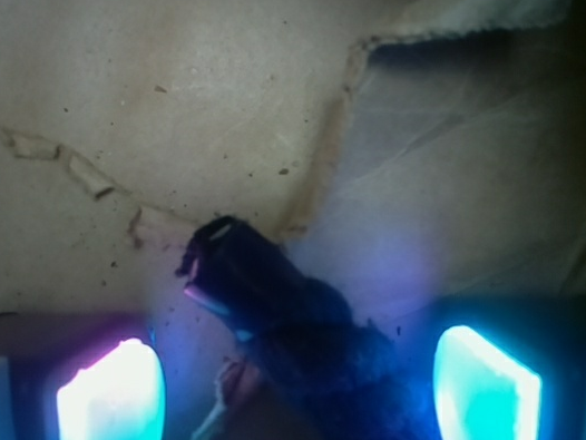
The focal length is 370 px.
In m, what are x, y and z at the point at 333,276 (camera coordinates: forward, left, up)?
(0.066, -0.007, -0.010)

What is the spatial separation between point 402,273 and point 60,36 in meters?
0.074

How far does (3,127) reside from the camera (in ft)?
0.191

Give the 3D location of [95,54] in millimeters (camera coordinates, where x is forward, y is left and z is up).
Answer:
(61, 35, 29)

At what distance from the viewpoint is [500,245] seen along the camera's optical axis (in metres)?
0.068

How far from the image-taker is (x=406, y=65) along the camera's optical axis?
0.064 meters

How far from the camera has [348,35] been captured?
0.064 meters

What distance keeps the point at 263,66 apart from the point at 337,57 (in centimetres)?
1.3

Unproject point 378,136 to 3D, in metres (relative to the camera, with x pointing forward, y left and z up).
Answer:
(0.065, -0.015, 0.015)

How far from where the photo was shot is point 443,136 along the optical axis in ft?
0.219

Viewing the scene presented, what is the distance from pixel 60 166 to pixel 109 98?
0.048ft

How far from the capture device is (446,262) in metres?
0.067

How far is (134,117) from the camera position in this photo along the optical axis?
0.063 meters

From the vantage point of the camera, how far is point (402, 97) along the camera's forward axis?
65 millimetres

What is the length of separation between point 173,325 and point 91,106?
0.137 feet

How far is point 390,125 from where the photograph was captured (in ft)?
0.214

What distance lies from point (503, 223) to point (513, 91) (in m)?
0.025
